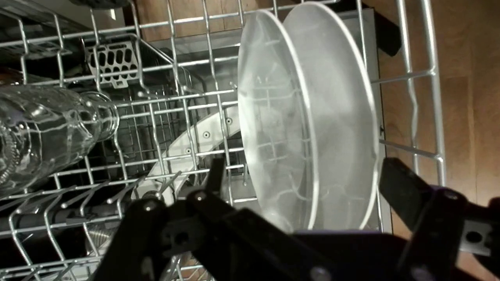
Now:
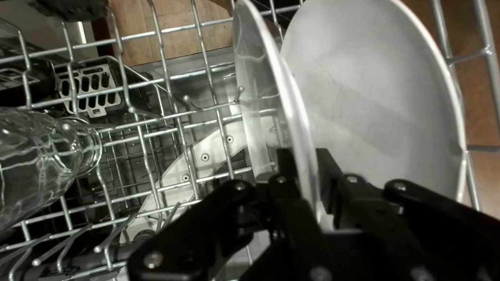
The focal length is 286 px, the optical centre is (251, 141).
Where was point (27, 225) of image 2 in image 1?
[58, 177]
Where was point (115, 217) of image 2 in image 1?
[128, 178]
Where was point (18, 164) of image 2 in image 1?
[51, 129]
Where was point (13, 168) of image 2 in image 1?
[47, 131]
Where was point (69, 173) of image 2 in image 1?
[91, 138]
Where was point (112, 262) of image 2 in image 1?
[123, 213]
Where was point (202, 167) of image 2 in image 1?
[203, 143]
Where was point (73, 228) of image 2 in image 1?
[94, 183]
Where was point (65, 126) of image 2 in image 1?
[88, 103]
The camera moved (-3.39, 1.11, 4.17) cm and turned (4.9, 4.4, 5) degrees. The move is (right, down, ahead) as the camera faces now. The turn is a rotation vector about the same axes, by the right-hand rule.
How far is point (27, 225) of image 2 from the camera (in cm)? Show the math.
Match in image 1: (58, 177)
Lens distortion: small
Without the rotation = (58, 177) rotated by (-4.9, -4.4, -5) degrees = (26, 224)
Disparity in x = 26 - 27 = -1 px, too small to triangulate
Estimated depth ~ 29.1 cm
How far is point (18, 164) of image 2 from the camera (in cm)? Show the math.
Match in image 1: (51, 129)
Lens distortion: small
Without the rotation = (51, 129) rotated by (-4.9, -4.4, -5) degrees = (17, 173)
Disparity in y = 173 - 164 = 9 px, too small to triangulate
Estimated depth ~ 16.0 cm
